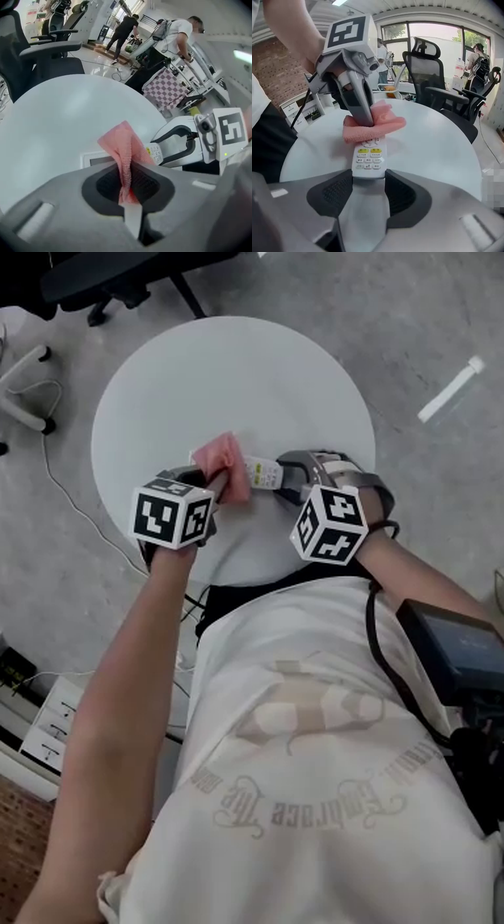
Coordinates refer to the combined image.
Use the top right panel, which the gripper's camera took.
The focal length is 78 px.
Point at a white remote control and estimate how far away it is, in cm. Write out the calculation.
Pixel: (370, 155)
Opposite edges: (353, 157), (386, 157)
Size in pixels = 386 − 353 = 33 px
Real size ≈ 5.1 cm
Depth = focal length × real size ÷ size in pixels = 78 × 5.1 ÷ 33 = 12.1 cm
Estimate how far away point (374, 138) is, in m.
0.137
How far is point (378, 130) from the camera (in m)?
0.132
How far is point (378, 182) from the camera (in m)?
0.106
